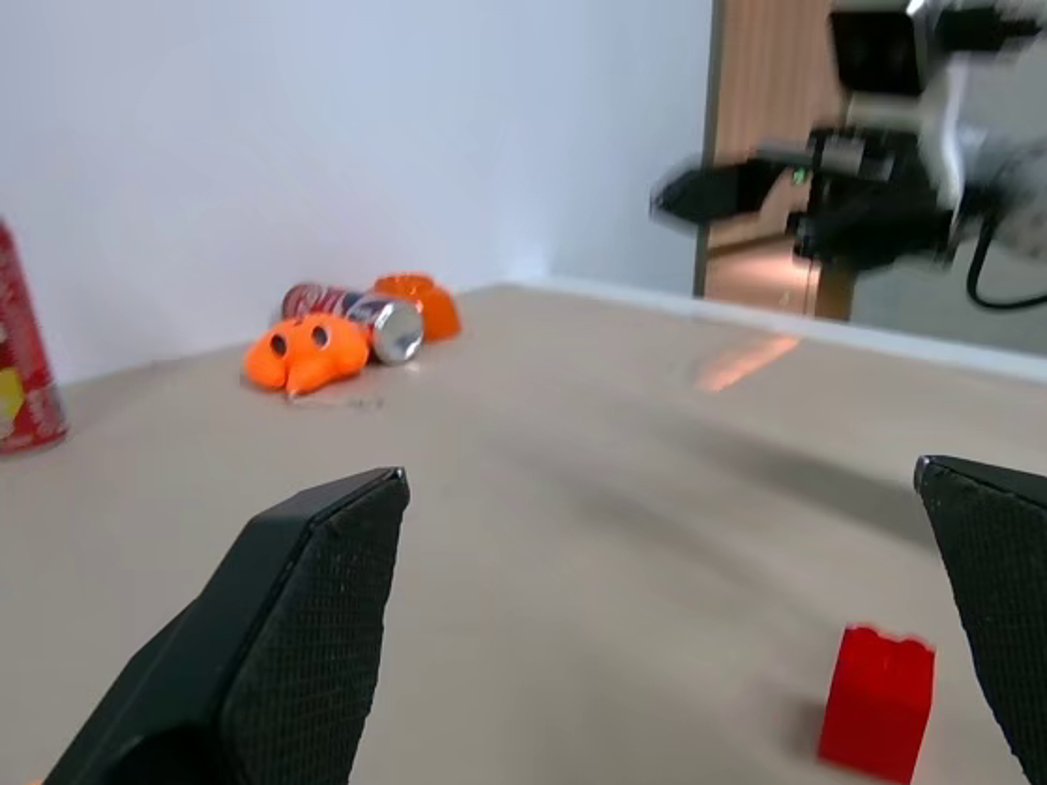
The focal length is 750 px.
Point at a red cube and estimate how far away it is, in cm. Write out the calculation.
Location: (877, 703)
Edges: (860, 775), (895, 637)
Size in pixels = sqrt((895 - 860)^2 + (775 - 637)^2) = 142 px
Physical size ≈ 4.6 cm
Depth = focal length * physical size / size in pixels = 750 * 4.6 / 142 = 24.3 cm
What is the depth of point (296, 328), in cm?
58.3
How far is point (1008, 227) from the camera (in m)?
0.33
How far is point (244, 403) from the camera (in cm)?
55.8
